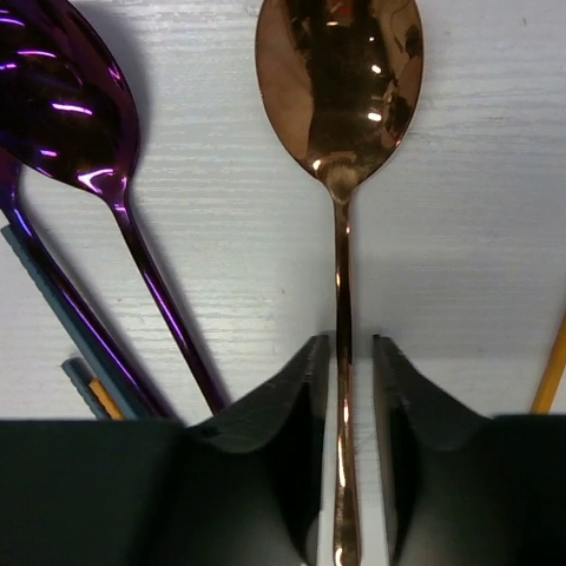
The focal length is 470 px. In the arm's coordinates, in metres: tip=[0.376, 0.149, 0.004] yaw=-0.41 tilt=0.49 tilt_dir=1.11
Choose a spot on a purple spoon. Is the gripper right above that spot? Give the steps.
Purple spoon: pixel (54, 103)
Where the gripper would land: (348, 346)
Error right in the image ≈ -0.069 m
Error up in the image ≈ 0.074 m
Image right, in the arm's axes = (cos(yaw), sin(yaw)) = (cos(-0.41), sin(-0.41)) = (0.917, -0.399)
Image up, in the arm's axes = (-sin(yaw), cos(yaw)) = (0.399, 0.917)
Move = error right · image right + error up · image up = -0.069 · (0.917, -0.399) + 0.074 · (0.399, 0.917) = (-0.034, 0.095) m
Target = tip + move = (0.376, 0.149) + (-0.034, 0.095) = (0.342, 0.244) m
Length of the move = √((-0.034)² + 0.095²) = 0.101 m
Lined up (within 0.02 m)? 0.101 ≥ 0.02, so no
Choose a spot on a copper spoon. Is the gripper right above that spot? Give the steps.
Copper spoon: pixel (337, 61)
Where the gripper would land: (348, 346)
Error right in the image ≈ -0.002 m
Error up in the image ≈ 0.082 m
Image right, in the arm's axes = (cos(yaw), sin(yaw)) = (cos(-0.41), sin(-0.41)) = (0.917, -0.399)
Image up, in the arm's axes = (-sin(yaw), cos(yaw)) = (0.399, 0.917)
Move = error right · image right + error up · image up = -0.002 · (0.917, -0.399) + 0.082 · (0.399, 0.917) = (0.031, 0.076) m
Target = tip + move = (0.376, 0.149) + (0.031, 0.076) = (0.407, 0.225) m
Length of the move = √(0.031² + 0.076²) = 0.082 m
Lined up (within 0.02 m)? 0.082 ≥ 0.02, so no
